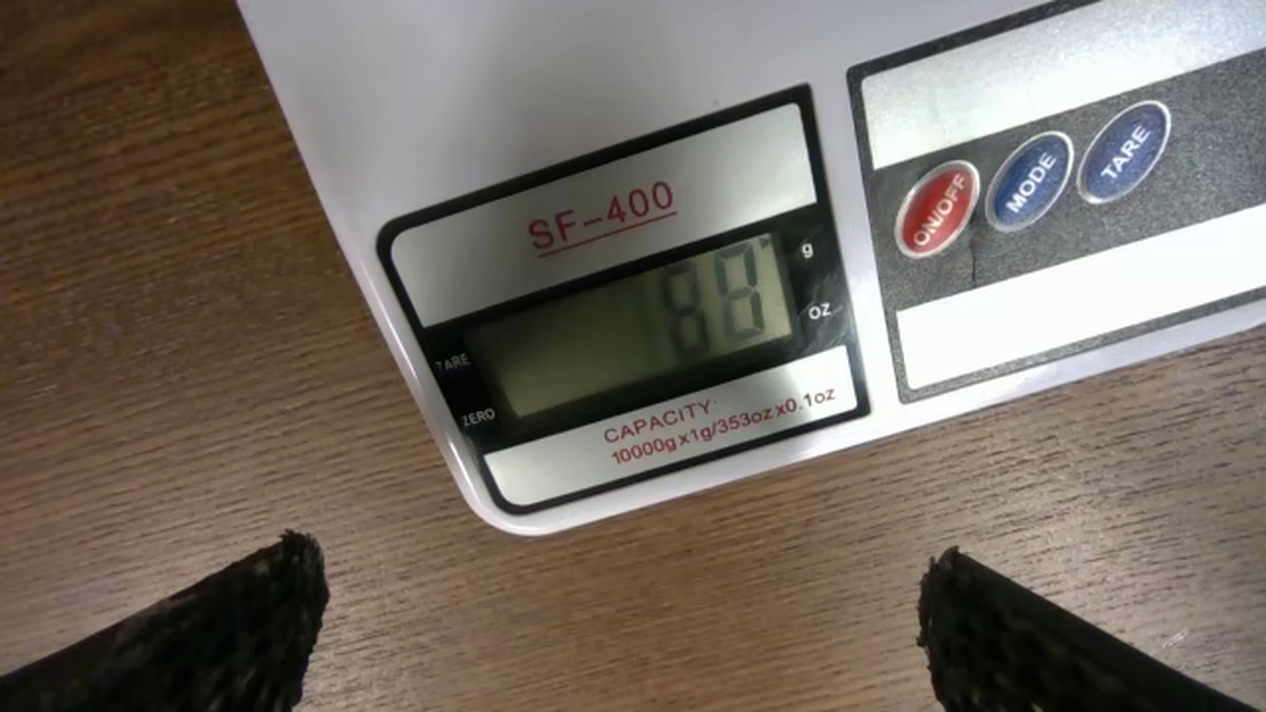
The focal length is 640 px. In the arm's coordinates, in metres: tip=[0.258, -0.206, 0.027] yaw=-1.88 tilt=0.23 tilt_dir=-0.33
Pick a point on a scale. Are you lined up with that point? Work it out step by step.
Scale: at (744, 234)
Spot straight below the gripper: (628, 515)
Error right in the image ~ 0.017 m
Error up in the image ~ 0.051 m
Image right, in the arm's axes = (cos(yaw), sin(yaw)) = (cos(-1.88), sin(-1.88)) = (-0.304, -0.953)
Image up, in the arm's axes = (-sin(yaw), cos(yaw)) = (0.953, -0.304)
Move = error right * image right + error up * image up = 0.017 * (-0.304, -0.953) + 0.051 * (0.953, -0.304) = (0.043, -0.032) m
Goal = tip + move = (0.258, -0.206) + (0.043, -0.032) = (0.301, -0.238) m
Length of the move = sqrt(0.043**2 + (-0.032)**2) = 0.054 m
Lined up (within 0.02 m)? 0.054 >= 0.02, so no
